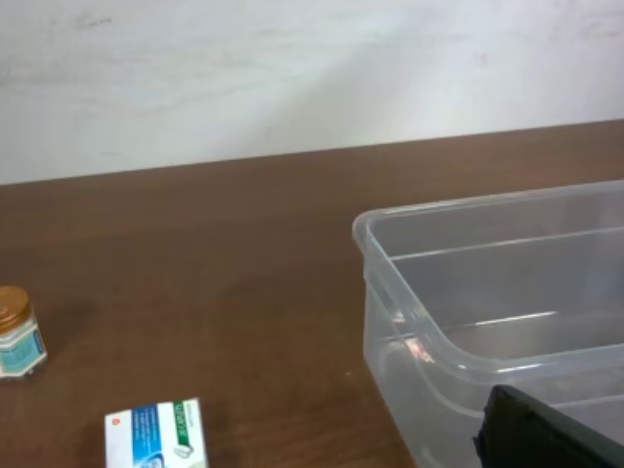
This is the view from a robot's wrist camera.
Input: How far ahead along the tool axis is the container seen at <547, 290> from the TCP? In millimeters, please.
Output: Close to 226 millimeters.
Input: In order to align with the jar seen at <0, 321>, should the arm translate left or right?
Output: That's left.
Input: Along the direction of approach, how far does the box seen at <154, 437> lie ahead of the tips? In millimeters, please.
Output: Around 117 millimeters to go.
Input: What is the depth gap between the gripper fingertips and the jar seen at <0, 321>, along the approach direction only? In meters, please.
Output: Roughly 0.190 meters.
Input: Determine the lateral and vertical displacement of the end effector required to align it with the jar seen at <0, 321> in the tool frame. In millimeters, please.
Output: The in-plane displacement from the gripper axis to the jar seen at <0, 321> amounts to 148 millimeters to the left and 115 millimeters down.
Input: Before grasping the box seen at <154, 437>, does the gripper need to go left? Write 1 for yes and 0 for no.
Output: 1
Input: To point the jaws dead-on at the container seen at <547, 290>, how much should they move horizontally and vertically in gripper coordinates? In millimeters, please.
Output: You'd move 210 millimeters to the right and 114 millimeters down.
